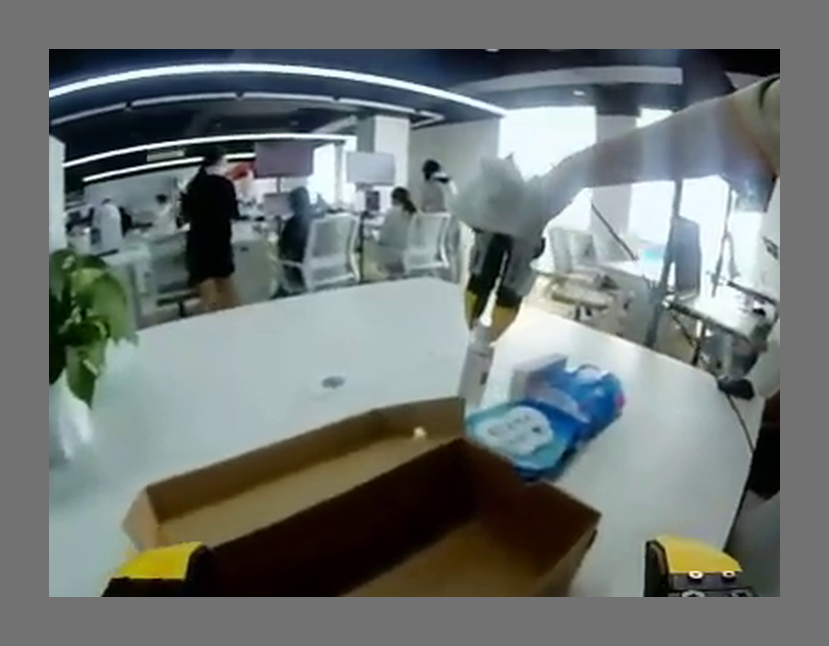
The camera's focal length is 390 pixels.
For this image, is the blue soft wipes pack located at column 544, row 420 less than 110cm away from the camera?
yes
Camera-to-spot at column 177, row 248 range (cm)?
approximately 259.1cm
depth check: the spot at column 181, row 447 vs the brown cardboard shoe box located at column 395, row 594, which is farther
the spot at column 181, row 447
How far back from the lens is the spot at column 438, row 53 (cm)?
approximately 401.8cm
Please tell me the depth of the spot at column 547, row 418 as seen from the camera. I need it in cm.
approximately 48.4cm
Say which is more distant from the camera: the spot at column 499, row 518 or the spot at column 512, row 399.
the spot at column 512, row 399
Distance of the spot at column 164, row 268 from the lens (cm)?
approximately 258.9cm
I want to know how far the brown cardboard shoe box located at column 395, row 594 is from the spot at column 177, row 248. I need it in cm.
approximately 306.3cm
